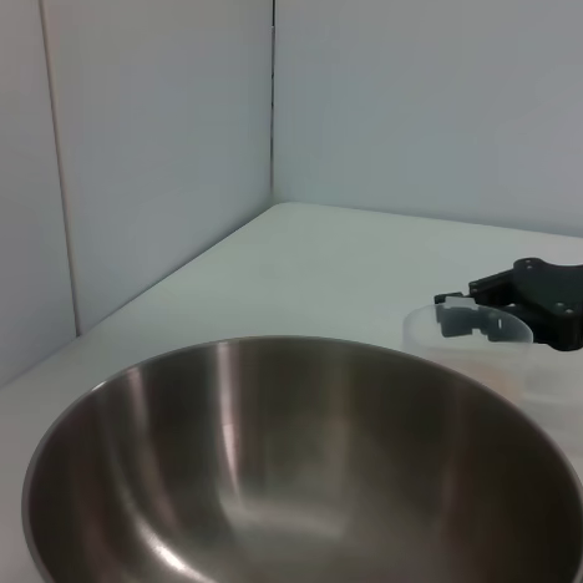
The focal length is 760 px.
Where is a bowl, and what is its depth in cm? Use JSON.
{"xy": [312, 464], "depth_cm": 41.6}
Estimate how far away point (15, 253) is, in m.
0.534
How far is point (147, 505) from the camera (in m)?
0.389
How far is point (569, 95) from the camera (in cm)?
72.4
